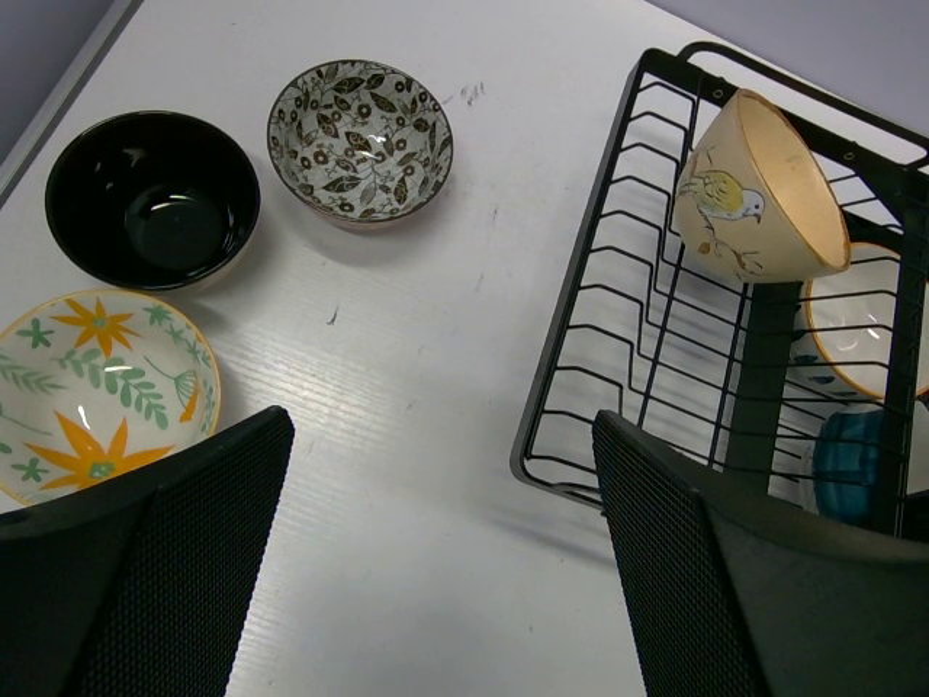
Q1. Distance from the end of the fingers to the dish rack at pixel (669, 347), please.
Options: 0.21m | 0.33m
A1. 0.33m

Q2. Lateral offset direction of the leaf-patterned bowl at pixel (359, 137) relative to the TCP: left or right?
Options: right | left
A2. left

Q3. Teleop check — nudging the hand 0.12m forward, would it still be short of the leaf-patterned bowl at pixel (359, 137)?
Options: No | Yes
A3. Yes

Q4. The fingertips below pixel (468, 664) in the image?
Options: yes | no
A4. no

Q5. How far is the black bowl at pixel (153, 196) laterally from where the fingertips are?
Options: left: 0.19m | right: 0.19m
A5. left: 0.19m

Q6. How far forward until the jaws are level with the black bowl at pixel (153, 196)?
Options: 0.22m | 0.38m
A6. 0.22m

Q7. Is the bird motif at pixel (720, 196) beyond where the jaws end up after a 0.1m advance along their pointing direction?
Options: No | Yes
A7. Yes

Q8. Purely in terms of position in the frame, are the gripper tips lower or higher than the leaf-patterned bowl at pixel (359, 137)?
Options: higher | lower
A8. lower

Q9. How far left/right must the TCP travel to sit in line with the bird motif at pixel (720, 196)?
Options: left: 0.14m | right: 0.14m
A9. right: 0.14m

